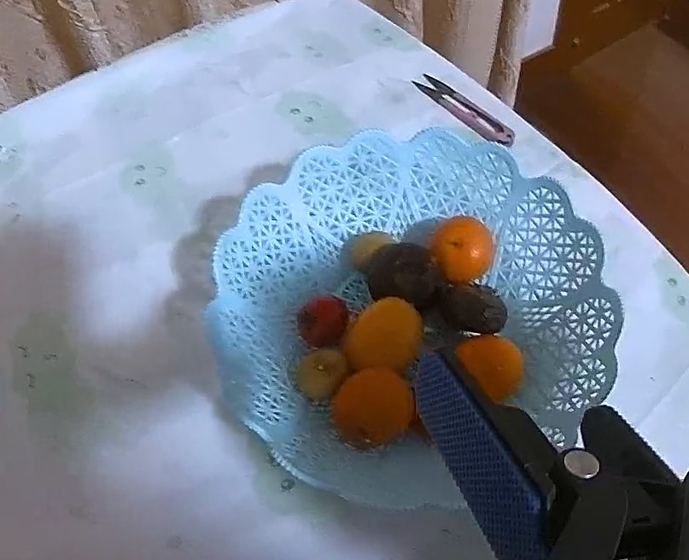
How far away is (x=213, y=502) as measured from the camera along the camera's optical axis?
251mm

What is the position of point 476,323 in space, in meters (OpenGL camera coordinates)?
(0.070, -0.024, -0.271)

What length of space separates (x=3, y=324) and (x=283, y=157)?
0.232 metres

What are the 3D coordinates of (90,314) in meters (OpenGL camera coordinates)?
(-0.158, -0.025, -0.305)

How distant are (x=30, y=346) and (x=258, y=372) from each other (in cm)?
15.7

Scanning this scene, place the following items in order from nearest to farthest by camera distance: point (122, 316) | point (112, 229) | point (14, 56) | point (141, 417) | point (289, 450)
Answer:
1. point (289, 450)
2. point (141, 417)
3. point (122, 316)
4. point (112, 229)
5. point (14, 56)

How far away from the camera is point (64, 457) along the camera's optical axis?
0.256 m

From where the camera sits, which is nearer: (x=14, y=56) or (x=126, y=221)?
(x=126, y=221)

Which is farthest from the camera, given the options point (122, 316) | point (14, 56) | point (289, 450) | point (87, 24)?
point (14, 56)

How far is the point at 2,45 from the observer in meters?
0.536

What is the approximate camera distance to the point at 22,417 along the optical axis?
0.265 m

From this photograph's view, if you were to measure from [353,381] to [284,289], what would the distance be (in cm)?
7.7

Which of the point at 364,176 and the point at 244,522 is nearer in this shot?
the point at 244,522

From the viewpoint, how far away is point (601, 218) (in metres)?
0.348

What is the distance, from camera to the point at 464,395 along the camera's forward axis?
4.09 inches

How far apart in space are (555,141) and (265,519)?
143.8 centimetres

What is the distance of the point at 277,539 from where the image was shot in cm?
24.2

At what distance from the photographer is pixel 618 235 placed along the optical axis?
13.40 inches

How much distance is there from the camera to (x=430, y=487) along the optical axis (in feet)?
0.727

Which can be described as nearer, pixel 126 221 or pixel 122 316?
pixel 122 316

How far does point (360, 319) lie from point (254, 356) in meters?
0.057

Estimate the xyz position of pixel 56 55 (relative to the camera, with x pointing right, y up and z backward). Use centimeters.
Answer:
(-40.5, 32.3, -62.1)

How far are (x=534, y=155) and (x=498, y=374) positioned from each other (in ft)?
0.642
